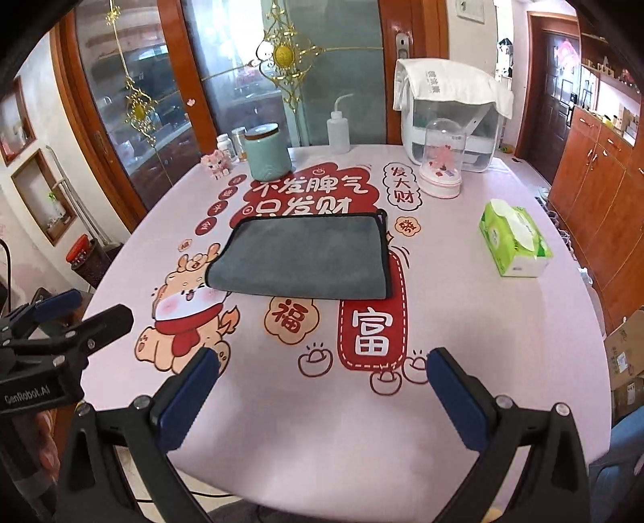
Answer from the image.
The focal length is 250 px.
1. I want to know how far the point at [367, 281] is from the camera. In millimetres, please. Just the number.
345
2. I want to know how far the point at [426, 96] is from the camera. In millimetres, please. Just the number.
401
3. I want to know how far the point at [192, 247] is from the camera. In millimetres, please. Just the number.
484
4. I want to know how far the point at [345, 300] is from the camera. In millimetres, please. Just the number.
357
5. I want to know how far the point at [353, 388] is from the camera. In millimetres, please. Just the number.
276
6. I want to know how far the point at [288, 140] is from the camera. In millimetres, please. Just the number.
772
